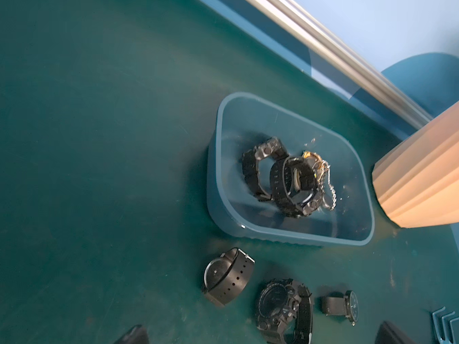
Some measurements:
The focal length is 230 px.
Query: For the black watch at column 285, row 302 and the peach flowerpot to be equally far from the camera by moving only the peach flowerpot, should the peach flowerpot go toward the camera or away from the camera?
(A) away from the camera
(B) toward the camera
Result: B
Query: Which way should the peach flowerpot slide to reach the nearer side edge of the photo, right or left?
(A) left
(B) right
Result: B
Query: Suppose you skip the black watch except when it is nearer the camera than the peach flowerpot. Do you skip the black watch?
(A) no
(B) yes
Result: A
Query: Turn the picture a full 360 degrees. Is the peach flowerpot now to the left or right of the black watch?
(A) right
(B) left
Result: A
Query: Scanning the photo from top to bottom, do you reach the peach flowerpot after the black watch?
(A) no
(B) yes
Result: A
